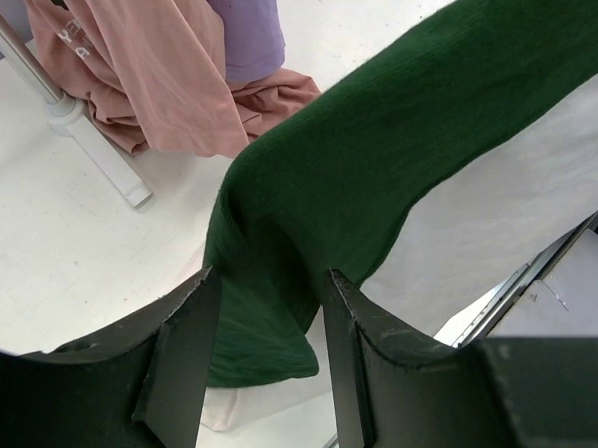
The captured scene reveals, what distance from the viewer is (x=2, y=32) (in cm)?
39.7

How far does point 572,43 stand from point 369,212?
0.082 metres

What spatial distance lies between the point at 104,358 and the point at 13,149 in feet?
1.958

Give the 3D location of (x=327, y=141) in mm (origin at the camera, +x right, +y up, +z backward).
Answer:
(8, 24, -116)

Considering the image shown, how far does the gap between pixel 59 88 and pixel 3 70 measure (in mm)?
165

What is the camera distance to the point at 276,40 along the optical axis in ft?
1.288

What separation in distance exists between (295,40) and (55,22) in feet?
1.014

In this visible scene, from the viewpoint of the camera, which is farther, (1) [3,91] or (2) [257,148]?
(1) [3,91]

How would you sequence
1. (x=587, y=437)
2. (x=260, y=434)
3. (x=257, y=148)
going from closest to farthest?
(x=587, y=437), (x=257, y=148), (x=260, y=434)

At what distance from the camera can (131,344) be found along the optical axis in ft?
0.243

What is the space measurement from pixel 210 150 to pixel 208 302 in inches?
9.69

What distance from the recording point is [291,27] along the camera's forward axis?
0.587m

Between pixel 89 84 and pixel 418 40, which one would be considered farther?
pixel 89 84

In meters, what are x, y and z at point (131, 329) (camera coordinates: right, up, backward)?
(-0.037, -0.023, -0.085)

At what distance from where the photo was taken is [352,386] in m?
0.084

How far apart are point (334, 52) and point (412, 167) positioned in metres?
0.483

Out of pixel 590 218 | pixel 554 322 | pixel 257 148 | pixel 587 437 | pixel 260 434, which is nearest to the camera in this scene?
pixel 587 437

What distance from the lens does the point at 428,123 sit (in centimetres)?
12.6

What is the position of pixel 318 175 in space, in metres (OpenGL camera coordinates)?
(0.006, 0.015, -0.125)

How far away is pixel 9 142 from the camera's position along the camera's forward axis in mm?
525

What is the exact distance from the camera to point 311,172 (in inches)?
4.82

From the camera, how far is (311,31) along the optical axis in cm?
58.3

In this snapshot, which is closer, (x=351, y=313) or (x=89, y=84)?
(x=351, y=313)
